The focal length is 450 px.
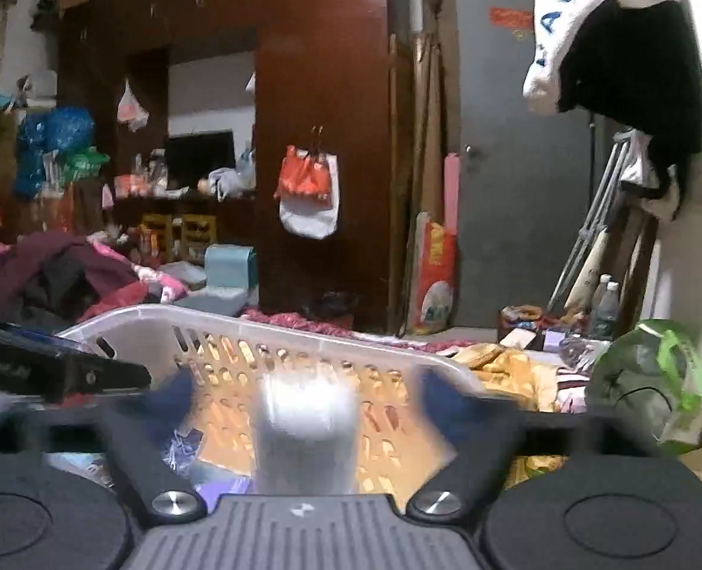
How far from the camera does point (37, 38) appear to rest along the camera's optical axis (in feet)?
8.98

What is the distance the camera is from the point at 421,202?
2.51 metres

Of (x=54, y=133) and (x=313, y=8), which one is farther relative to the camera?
(x=54, y=133)

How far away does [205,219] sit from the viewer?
2658 mm

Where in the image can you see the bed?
(301, 323)

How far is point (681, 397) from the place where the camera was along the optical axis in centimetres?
47.1

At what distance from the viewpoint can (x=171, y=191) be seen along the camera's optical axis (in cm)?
275.8

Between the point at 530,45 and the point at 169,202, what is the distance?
7.998 ft

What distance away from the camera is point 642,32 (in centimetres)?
78.5

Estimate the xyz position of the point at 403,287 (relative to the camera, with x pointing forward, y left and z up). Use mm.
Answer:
(2533, -300, -16)

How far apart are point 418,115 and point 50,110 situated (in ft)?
8.82

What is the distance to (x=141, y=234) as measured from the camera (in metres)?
2.55

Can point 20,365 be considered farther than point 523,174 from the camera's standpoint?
No

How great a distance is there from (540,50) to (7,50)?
392.8cm

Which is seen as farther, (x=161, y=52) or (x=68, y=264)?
(x=161, y=52)

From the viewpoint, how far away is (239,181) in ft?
8.51

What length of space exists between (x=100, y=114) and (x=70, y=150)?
0.38 metres

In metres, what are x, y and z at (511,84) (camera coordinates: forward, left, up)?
(2.201, -0.913, 1.093)
